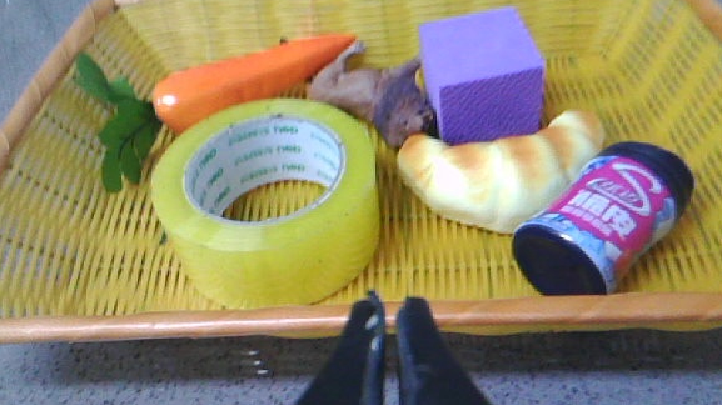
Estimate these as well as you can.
Which half of the picture (right or left) would you mask so that the orange carrot disappears? left
If only the right half of the picture were kept, would the orange carrot be cropped out? yes
Two claims: the tape is to the left of the purple block at x=483, y=66, or the tape is to the right of the purple block at x=483, y=66, from the camera's view. Which direction appears in the false claim: left or right? right
Which direction should a lid resting on the purple block at x=483, y=66 be shifted in the image to cover the tape instead, right or left? left
